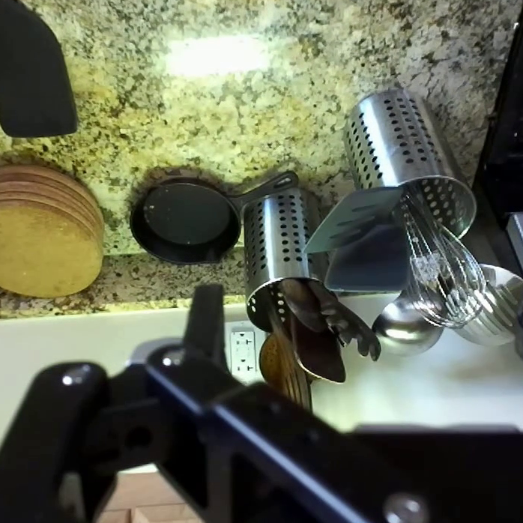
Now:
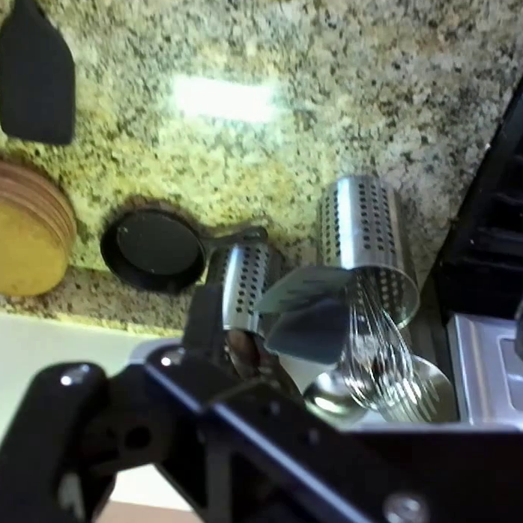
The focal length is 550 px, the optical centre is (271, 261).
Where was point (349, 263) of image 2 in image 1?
[393, 182]
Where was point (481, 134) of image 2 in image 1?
[506, 13]
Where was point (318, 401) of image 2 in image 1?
[389, 332]
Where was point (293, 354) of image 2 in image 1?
[357, 289]
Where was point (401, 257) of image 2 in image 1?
[447, 164]
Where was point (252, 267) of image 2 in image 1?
[290, 214]
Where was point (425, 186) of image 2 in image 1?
[455, 87]
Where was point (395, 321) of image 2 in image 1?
[455, 233]
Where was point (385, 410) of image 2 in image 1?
[461, 326]
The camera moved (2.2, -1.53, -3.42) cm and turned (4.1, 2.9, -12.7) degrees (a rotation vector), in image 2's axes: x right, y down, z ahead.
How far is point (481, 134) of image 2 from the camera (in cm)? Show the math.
Match in image 1: (506, 13)
Lens distortion: small
Corrected for the turn = (506, 13) rotated by (-4.1, -2.9, 12.7) degrees = (510, 115)
Disparity in x = 510 - 481 = 29 px
Pixels from centre = 510 - 271 = 239 px
Depth = (focal length * move right - pixels from centre * move ahead) / disparity = (550 * 2.2 - 239 * (-3.42)) / 29 = (1210 - (-817.38)) / 29 = 2027.38 / 29 = 69.9 cm
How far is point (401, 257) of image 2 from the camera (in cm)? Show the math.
Match in image 1: (447, 164)
Lens distortion: small
Corrected for the turn = (447, 164) rotated by (-4.1, -2.9, 12.7) degrees = (428, 242)
Disparity in x = 428 - 401 = 27 px
Pixels from centre = 428 - 271 = 157 px
Depth = (focal length * move right - pixels from centre * move ahead) / disparity = (550 * 2.2 - 157 * (-3.42)) / 27 = (1210 - (-536.94)) / 27 = 1746.94 / 27 = 64.7 cm
